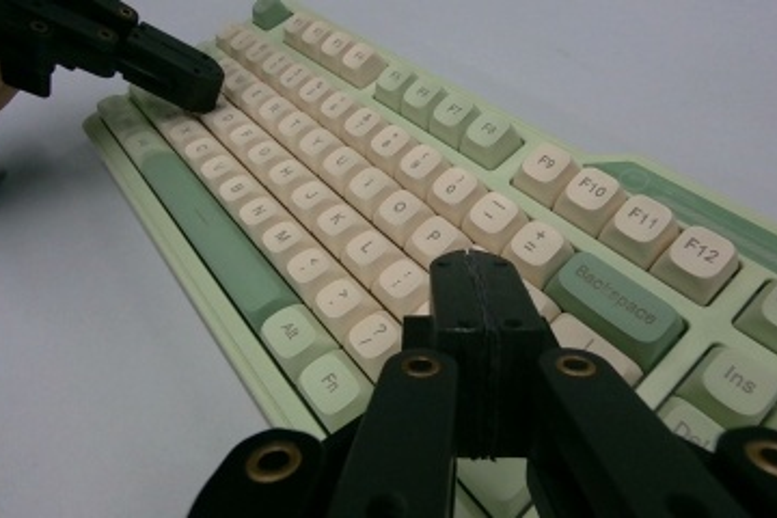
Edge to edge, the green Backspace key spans 2 centimeters.
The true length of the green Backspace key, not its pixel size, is 4 centimeters.
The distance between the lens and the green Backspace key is 13 centimeters.
